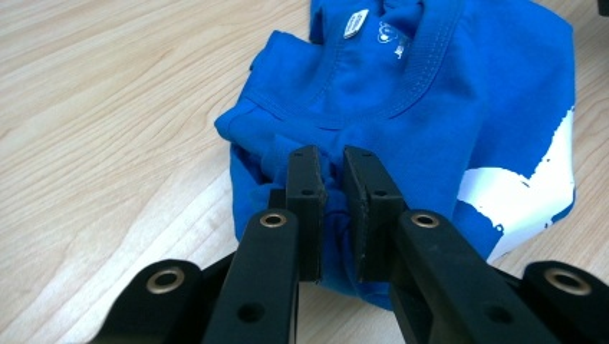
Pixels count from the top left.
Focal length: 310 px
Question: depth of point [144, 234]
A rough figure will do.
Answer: 16 centimetres

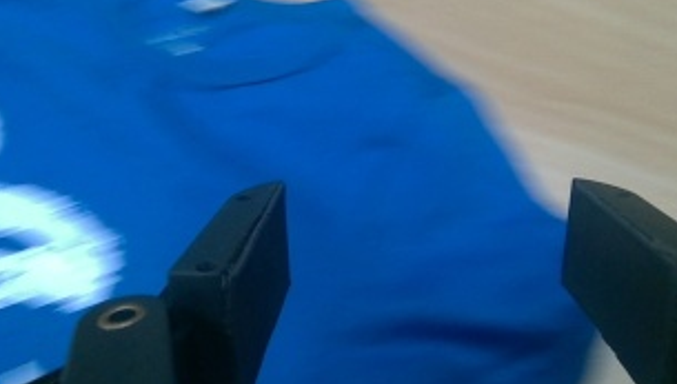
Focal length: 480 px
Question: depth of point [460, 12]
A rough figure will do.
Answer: 22 centimetres

